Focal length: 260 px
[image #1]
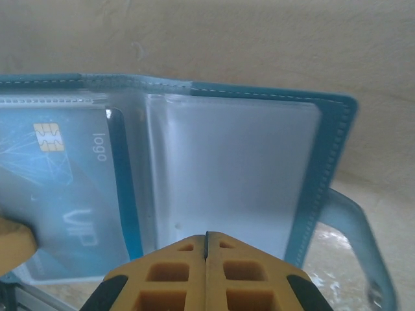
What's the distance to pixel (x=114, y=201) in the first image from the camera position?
about 10.5 cm
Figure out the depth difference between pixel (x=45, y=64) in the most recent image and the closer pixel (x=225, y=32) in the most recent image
about 7.2 cm
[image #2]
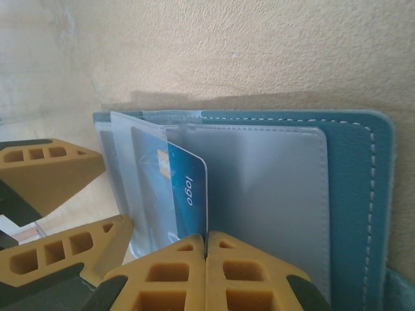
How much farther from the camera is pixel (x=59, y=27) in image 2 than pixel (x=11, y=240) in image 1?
7.9 cm
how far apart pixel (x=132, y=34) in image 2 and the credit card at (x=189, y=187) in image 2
about 8.0 cm
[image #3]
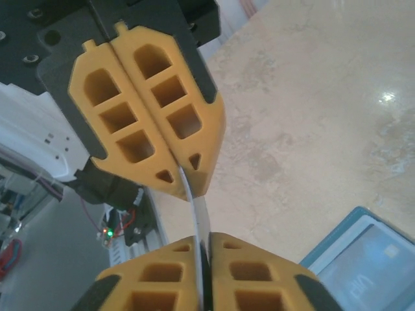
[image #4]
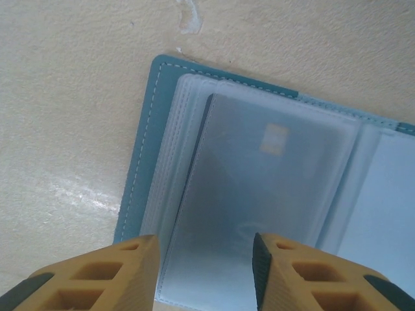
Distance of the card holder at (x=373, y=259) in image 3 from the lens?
about 24.3 cm
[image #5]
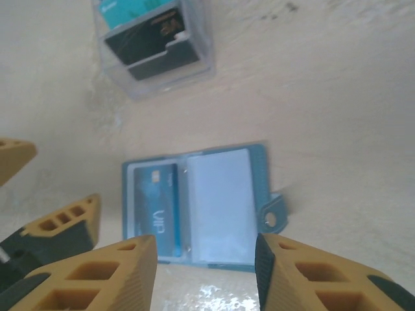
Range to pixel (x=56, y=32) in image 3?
about 8.8 cm
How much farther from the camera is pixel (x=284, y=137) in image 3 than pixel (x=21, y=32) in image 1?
16.2 cm
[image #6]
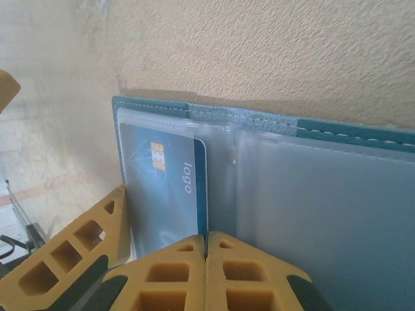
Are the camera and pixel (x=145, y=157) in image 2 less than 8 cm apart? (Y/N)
N
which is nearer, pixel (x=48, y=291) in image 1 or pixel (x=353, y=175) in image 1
pixel (x=353, y=175) in image 1
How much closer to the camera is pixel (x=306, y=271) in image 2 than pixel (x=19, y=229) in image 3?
74.0 cm
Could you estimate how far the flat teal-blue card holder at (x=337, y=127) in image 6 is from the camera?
about 6.3 cm
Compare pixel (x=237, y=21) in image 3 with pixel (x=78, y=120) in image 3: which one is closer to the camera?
pixel (x=78, y=120) in image 3
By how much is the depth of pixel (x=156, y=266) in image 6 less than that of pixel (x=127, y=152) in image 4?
3.8 cm
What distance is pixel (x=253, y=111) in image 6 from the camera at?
about 7.9 cm
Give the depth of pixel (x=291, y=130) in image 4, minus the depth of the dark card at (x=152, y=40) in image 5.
-14.3 cm
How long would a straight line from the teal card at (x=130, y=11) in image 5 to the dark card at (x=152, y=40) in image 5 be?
about 3.8 cm
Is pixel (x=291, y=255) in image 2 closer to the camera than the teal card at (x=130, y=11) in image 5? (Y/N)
Y
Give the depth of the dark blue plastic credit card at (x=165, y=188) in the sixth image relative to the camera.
about 10.8 cm
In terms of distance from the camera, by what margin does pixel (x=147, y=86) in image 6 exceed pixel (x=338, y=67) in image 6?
about 5.6 cm
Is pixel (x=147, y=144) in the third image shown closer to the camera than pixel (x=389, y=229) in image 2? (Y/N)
N
